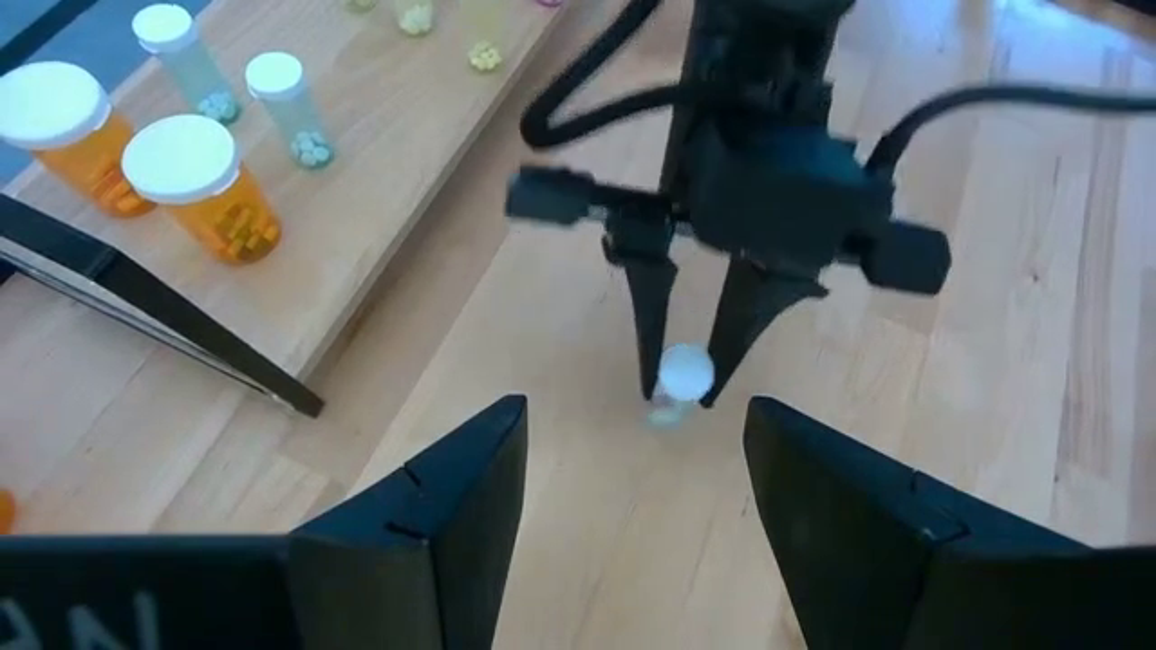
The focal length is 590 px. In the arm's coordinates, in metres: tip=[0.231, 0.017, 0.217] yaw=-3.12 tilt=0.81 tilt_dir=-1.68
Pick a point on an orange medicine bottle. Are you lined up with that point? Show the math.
Orange medicine bottle: at (62, 123)
Going straight down, the gripper lands at: (544, 550)
Error right in the image ~ -0.228 m
Error up in the image ~ 0.163 m
Image right, in the arm's axes = (cos(yaw), sin(yaw)) = (cos(-3.12), sin(-3.12)) = (-1.000, -0.022)
Image up, in the arm's axes = (-sin(yaw), cos(yaw)) = (0.022, -1.000)
Move = error right * image right + error up * image up = -0.228 * (-1.000, -0.022) + 0.163 * (0.022, -1.000) = (0.232, -0.158) m
New position = tip + move = (0.231, 0.017) + (0.232, -0.158) = (0.463, -0.141) m
Distance to move = sqrt(0.232**2 + (-0.158)**2) = 0.281 m
Lined up (within 0.02 m)? 0.281 >= 0.02, so no
